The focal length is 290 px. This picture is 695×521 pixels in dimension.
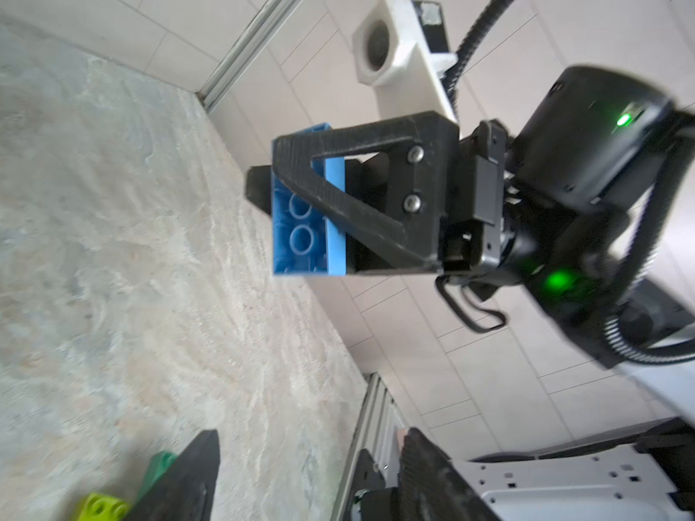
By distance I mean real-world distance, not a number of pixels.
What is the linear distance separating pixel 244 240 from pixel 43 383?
12.70 inches

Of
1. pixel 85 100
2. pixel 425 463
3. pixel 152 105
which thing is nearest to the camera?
pixel 425 463

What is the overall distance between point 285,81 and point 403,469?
69.7 cm

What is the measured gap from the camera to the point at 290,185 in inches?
5.15

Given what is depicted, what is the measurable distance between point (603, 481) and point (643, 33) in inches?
22.98

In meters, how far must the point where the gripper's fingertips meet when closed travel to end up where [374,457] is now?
0.48

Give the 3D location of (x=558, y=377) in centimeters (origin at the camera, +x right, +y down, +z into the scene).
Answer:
(40.5, 21.4, 61.6)

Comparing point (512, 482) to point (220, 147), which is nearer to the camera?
point (512, 482)

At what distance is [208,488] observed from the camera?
0.08 meters

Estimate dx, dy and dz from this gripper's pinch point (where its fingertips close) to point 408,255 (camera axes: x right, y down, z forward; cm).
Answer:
(3.6, -5.6, 2.9)

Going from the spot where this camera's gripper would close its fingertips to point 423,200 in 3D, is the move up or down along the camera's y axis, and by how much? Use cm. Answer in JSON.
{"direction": "up", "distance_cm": 7.7}

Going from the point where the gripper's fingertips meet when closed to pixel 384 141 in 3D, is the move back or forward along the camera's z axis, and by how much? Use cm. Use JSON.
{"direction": "forward", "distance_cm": 3.7}

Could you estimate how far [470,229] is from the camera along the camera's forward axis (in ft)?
0.47

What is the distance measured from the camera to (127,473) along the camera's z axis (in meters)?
0.21

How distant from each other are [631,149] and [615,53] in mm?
532

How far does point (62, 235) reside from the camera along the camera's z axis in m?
0.25

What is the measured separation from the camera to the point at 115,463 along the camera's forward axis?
8.00 inches

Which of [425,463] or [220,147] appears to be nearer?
[425,463]

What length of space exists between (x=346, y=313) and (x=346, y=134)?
1.901 feet

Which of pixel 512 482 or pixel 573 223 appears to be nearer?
pixel 573 223

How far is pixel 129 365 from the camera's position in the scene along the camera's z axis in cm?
24.5

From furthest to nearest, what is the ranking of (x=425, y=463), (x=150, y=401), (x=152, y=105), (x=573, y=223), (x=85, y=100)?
(x=152, y=105) > (x=85, y=100) > (x=150, y=401) > (x=573, y=223) > (x=425, y=463)

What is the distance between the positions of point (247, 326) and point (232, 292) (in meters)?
0.05

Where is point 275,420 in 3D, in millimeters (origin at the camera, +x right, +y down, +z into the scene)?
(-95, 195, 362)

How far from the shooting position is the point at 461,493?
2.63 inches

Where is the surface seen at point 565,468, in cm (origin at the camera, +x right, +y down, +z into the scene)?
(23.3, 21.1, 34.0)

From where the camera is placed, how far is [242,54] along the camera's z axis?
0.61m
